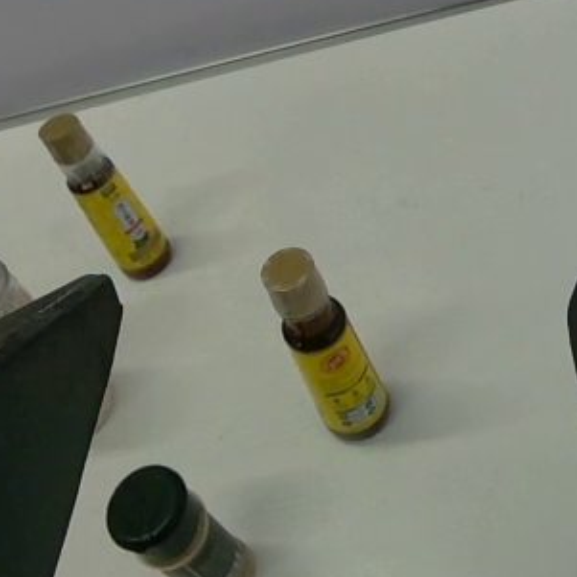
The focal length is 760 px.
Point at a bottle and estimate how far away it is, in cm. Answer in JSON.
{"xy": [117, 215], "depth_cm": 55.9}
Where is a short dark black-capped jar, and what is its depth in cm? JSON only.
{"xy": [160, 522], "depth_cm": 34.9}
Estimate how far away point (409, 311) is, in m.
0.52
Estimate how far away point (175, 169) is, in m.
0.69
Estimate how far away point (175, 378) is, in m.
0.53
